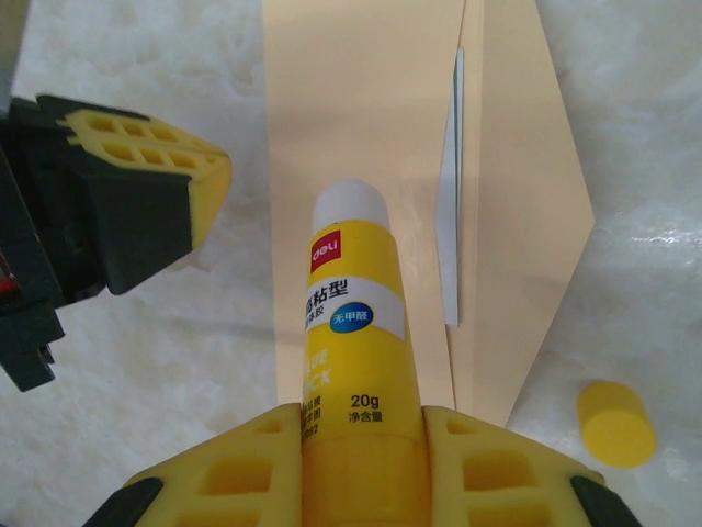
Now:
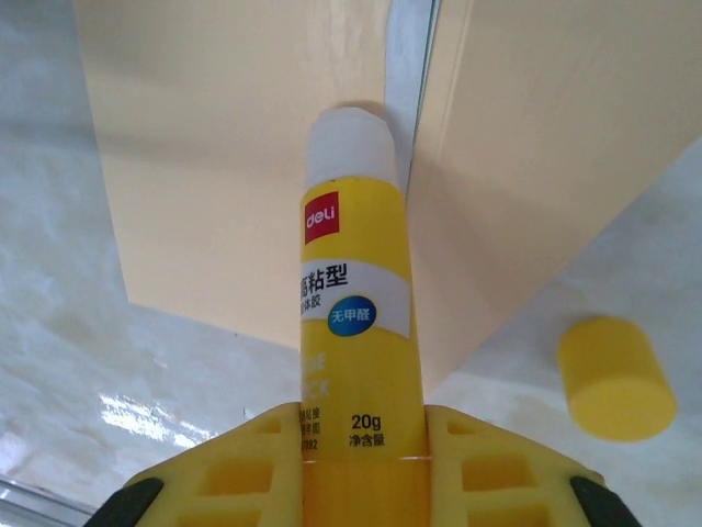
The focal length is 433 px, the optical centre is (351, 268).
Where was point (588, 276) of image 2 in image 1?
[582, 352]
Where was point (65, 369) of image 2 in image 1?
hidden
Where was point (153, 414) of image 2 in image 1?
hidden
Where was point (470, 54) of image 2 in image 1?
[481, 229]
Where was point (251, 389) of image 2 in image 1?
hidden
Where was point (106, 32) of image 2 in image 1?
[286, 233]
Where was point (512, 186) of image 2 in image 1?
[519, 297]
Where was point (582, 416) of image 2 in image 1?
[594, 446]
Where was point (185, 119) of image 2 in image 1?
hidden
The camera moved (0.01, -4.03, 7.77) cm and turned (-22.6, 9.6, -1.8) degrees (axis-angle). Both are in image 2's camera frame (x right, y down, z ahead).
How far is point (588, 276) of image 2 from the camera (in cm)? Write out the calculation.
In image 1: (582, 352)
Lens distortion: small
Corrected for the turn = (582, 352) rotated by (22.6, -9.6, 1.8) degrees = (495, 184)
Shift in x = 495 - 588 = -93 px
Pixels from centre = 495 - 351 = 144 px
Depth = (focal length * move right - pixels from centre * move ahead) / shift = (433 * 0.01 - 144 * 7.77) / (-93) = (4.33 - 1118.88) / (-93) = -1114.55 / (-93) = 12.0 cm
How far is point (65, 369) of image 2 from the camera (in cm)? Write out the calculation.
In image 1: hidden, so can't triangulate
Depth ≈ 21.4 cm
